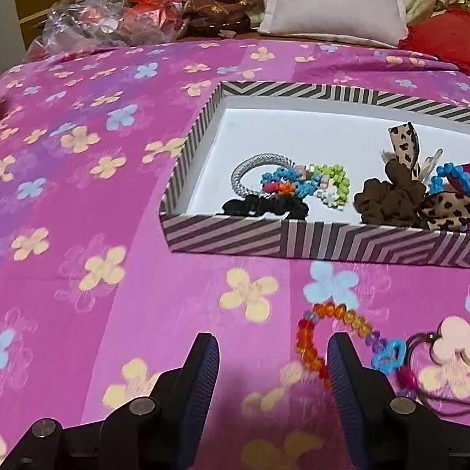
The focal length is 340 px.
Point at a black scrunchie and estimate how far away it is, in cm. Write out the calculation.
Pixel: (257, 205)
Edge pixels: (224, 203), (307, 208)
Size in the image = √((307 - 224)² + (208 - 203)²) = 83 px
Physical size ≈ 6.1 cm
Distance from the camera = focal length · physical size / size in the image = 340 · 6.1 / 83 = 25.0 cm
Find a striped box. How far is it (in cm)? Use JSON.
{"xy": [190, 234], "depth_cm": 21.3}
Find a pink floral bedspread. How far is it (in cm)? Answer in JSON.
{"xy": [49, 301], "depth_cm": 20.0}
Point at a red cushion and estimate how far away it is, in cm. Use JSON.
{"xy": [453, 36], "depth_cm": 61.0}
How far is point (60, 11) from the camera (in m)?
0.56
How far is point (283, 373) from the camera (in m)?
0.18
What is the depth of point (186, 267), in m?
0.22
